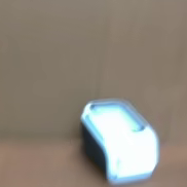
Is point <62, 117> more than 40 inches from where the picture was taken? Answer: no
Is point <85, 132> more than 51 inches from where the picture was taken? Answer: no
Is point <99, 108> more than 10 inches from where the picture was taken? Answer: yes
Is point <84, 33> more than 40 inches from where the picture was taken? Answer: no
Is point <177, 116> more than 10 inches from where the picture was taken? Answer: yes
Is point <29, 112> more than 50 inches from where the picture was taken? Answer: no
In this picture, how far from the camera is point <58, 15>, in inches? Answer in a sentence. Answer: It's about 23.4 inches away.
